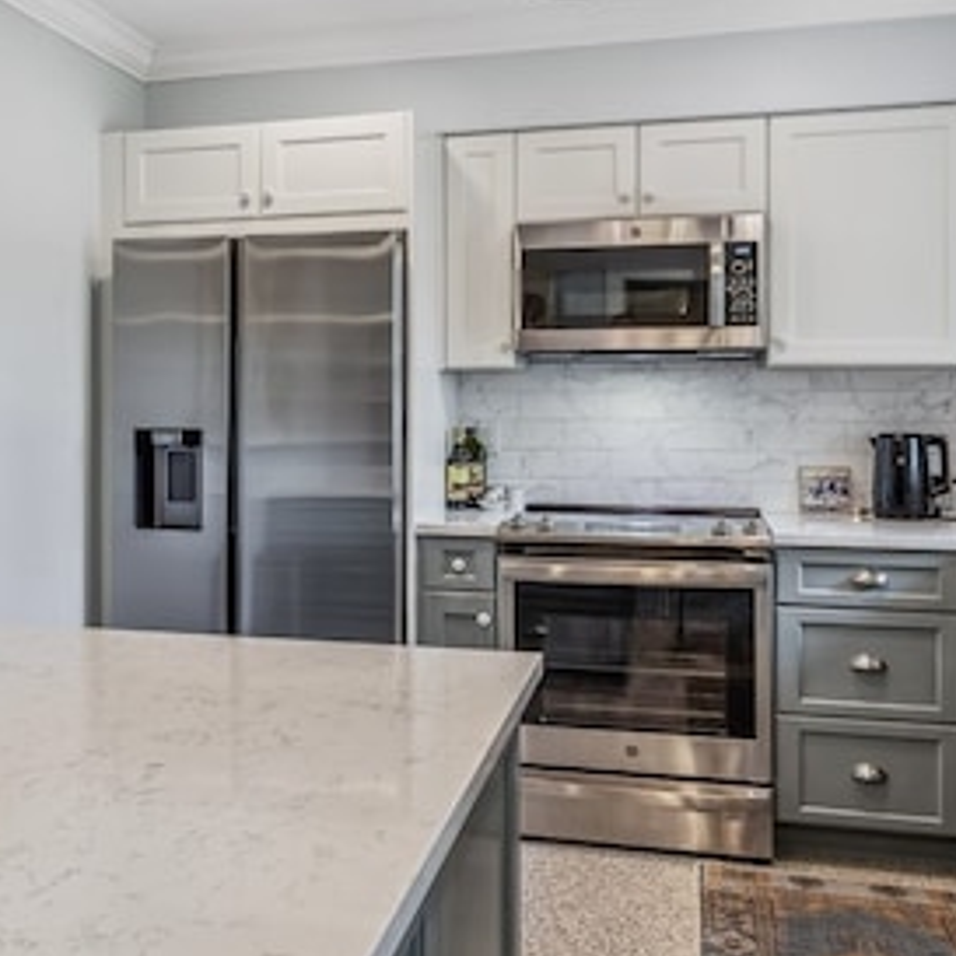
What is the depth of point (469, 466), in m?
3.79
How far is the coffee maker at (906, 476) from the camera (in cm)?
344.7
